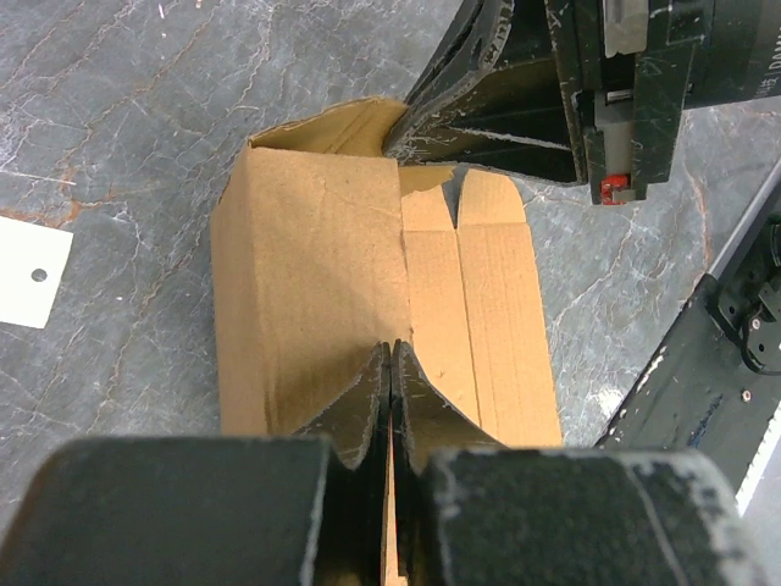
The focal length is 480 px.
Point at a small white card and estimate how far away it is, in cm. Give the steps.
Pixel: (33, 250)
Opposite edges: (15, 324), (36, 226)
Size in the image = sqrt((36 - 15)^2 + (324 - 226)^2) = 100 px
True size: about 4.4 cm
Distance = focal length * true size / size in the image = 480 * 4.4 / 100 = 21.1 cm
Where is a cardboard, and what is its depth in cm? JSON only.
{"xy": [339, 253], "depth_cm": 15.2}
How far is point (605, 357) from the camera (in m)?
0.319
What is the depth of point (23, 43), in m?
0.221
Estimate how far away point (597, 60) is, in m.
0.109
